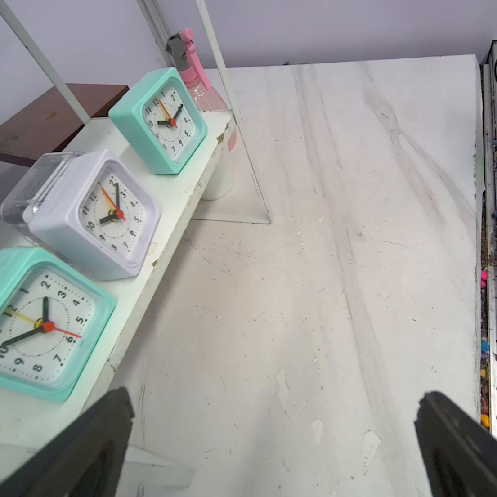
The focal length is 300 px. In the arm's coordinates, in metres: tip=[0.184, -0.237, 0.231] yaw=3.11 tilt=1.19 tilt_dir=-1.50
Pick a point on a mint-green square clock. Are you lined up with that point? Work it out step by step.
Mint-green square clock: at (154, 115)
Going straight down, the gripper lands at: (339, 473)
Error right in the picture: about -0.099 m
Error up in the picture: about 0.202 m
Picture right, in the arm's axes = (cos(yaw), sin(yaw)) = (cos(3.11), sin(3.11)) = (-1.000, 0.032)
Picture up, in the arm's axes = (-sin(yaw), cos(yaw)) = (-0.032, -1.000)
Move = error right * picture right + error up * picture up = -0.099 * (-1.000, 0.032) + 0.202 * (-0.032, -1.000) = (0.093, -0.205) m
Target = tip + move = (0.184, -0.237) + (0.093, -0.205) = (0.277, -0.442) m
Length of the move = sqrt(0.093^2 + (-0.205)^2) = 0.225 m
Lined up (within 0.02 m)? 0.225 >= 0.02, so no
